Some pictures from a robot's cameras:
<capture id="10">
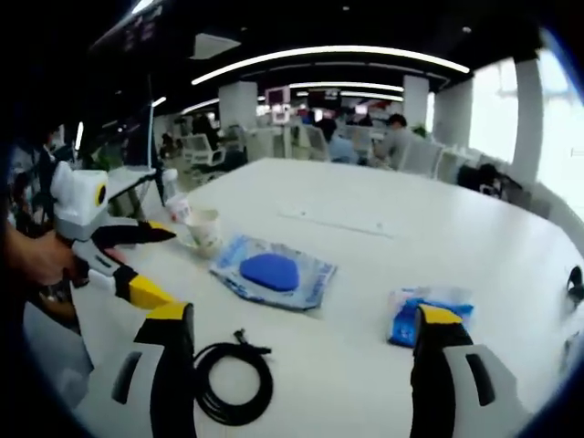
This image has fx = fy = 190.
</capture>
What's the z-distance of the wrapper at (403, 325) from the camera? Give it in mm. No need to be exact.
213 mm
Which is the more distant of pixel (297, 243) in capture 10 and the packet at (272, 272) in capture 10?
pixel (297, 243) in capture 10
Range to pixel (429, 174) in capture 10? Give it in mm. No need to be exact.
1477 mm
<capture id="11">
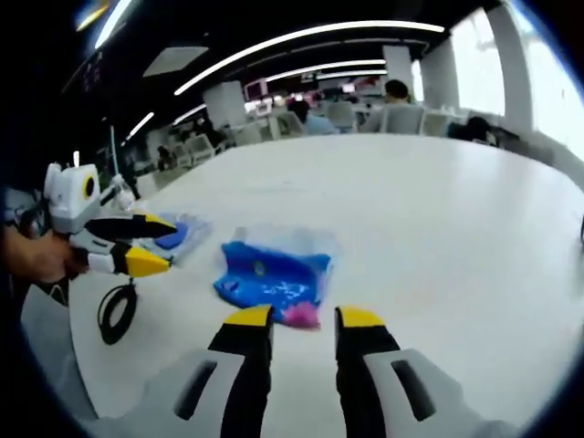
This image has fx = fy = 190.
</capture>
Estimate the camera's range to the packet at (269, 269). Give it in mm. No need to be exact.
203 mm
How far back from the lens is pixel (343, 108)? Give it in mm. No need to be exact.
2540 mm
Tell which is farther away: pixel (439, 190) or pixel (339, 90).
pixel (339, 90)
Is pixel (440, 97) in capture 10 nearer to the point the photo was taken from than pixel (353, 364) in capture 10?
no
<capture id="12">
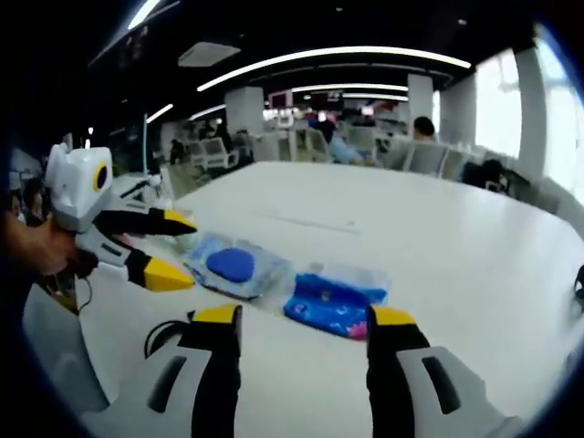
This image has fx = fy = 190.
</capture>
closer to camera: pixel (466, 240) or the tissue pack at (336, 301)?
the tissue pack at (336, 301)
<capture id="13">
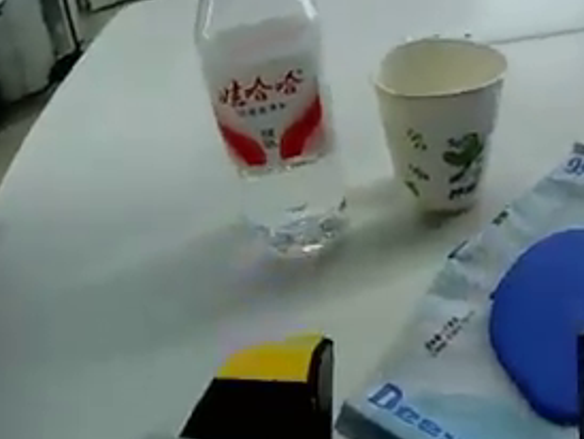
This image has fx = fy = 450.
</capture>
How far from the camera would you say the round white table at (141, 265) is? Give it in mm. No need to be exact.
267 mm
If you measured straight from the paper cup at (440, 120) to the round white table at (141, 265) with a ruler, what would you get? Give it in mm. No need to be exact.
192 mm
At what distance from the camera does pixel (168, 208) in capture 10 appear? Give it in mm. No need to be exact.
341 mm
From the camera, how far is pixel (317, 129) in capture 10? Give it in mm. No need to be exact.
1916 mm
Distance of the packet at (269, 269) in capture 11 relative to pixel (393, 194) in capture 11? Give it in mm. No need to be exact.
253 mm
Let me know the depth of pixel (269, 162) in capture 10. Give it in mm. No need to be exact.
1022 mm
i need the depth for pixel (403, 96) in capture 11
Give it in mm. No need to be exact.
1141 mm
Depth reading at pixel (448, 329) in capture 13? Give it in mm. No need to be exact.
181 mm
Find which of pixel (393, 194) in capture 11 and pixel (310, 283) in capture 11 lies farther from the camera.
pixel (393, 194) in capture 11
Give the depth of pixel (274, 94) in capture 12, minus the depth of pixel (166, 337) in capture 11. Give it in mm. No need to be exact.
2849 mm
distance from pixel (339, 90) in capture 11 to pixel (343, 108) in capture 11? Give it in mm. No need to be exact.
2932 mm
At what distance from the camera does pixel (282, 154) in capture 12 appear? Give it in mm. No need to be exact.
3753 mm
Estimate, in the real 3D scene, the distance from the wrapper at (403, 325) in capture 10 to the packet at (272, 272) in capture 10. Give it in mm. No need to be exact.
225 mm
